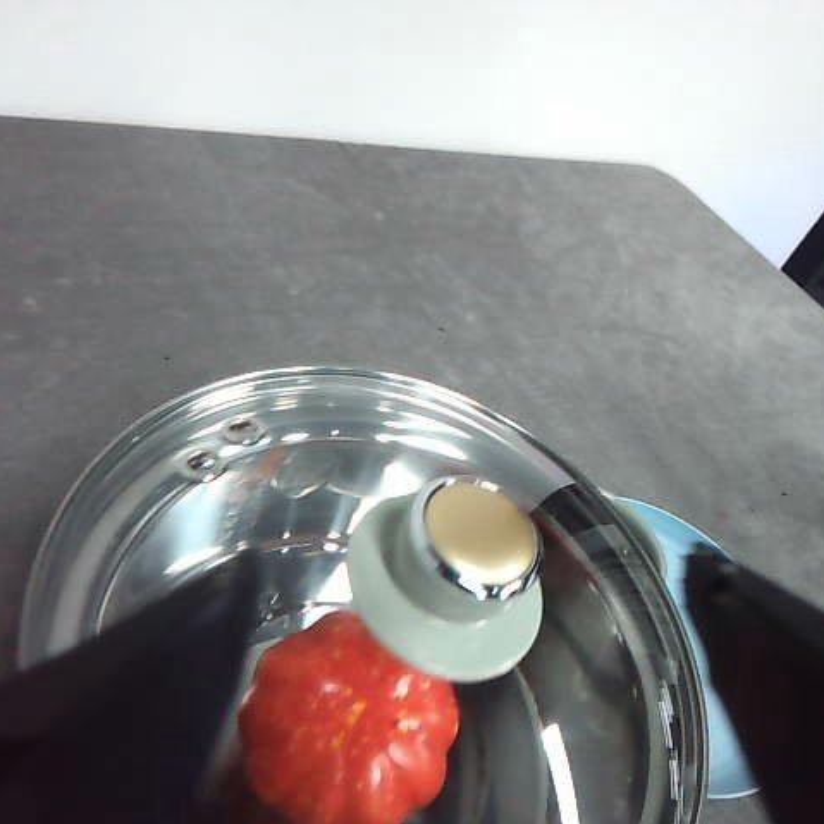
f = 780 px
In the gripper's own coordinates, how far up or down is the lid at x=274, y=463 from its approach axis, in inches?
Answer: 2.4 inches down
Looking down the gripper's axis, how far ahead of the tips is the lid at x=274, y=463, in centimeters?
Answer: 17.9 centimeters
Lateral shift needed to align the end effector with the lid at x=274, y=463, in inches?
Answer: 3.3 inches to the left
